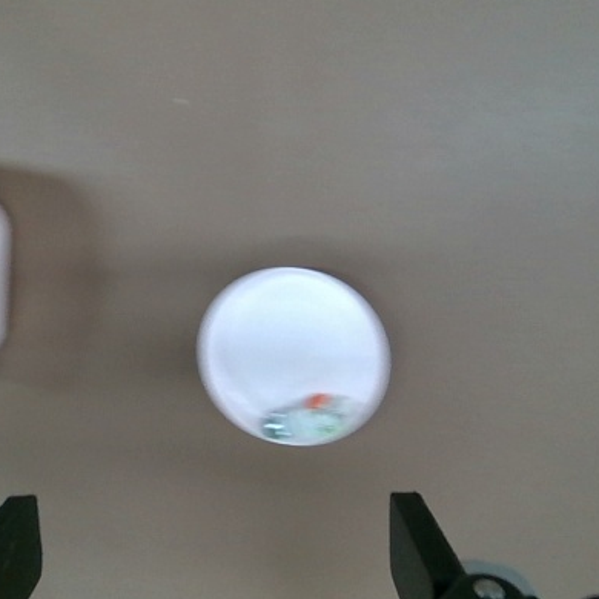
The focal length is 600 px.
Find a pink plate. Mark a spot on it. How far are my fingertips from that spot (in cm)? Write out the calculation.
Where the fingertips would meet: at (215, 503), depth ≈ 16.4 cm
Pink plate: at (295, 354), depth ≈ 60.3 cm
Ahead = object depth - fingertip depth = 60.3 - 16.4 = 43.9 cm
Right of the fingertips ≈ 5.3 cm
Down from the fingertips ≈ 0.8 cm
Straight-line distance = sqrt(ahead^2 + right^2 + down^2) = sqrt(43.9^2 + 5.3^2 + 0.8^2) = 44.2 cm
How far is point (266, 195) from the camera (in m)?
0.594
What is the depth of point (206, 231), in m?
0.615
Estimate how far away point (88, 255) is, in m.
0.655
